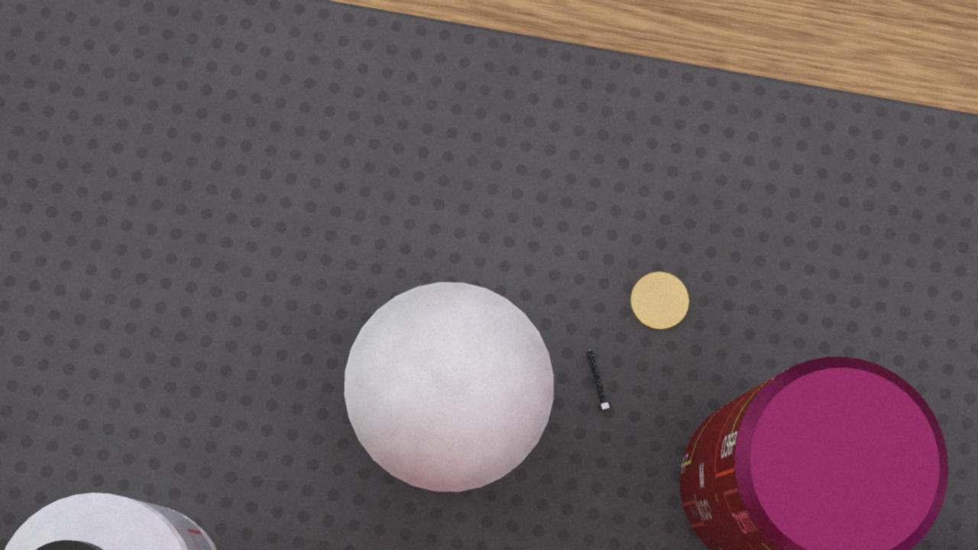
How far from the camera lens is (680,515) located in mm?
621

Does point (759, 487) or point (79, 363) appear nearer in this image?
point (759, 487)

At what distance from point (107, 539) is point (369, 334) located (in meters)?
0.12

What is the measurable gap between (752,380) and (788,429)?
126 mm

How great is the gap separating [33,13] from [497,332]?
9.18 inches

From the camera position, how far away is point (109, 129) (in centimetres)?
64.0

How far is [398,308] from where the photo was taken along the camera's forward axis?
1.877ft

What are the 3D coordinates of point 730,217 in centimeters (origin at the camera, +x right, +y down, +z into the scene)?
(9.3, -2.2, 64.2)

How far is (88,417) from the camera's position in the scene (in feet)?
2.03

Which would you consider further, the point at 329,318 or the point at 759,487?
the point at 329,318

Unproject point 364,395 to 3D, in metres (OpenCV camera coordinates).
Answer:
(-0.042, 0.041, 0.565)

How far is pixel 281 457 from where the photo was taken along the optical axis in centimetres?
62.0

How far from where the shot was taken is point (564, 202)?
0.64 m

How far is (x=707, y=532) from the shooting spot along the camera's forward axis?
0.59m

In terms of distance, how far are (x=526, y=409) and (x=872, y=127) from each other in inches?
7.57

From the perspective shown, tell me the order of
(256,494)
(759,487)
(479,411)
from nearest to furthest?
1. (759,487)
2. (479,411)
3. (256,494)

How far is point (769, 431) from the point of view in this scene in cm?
50.5

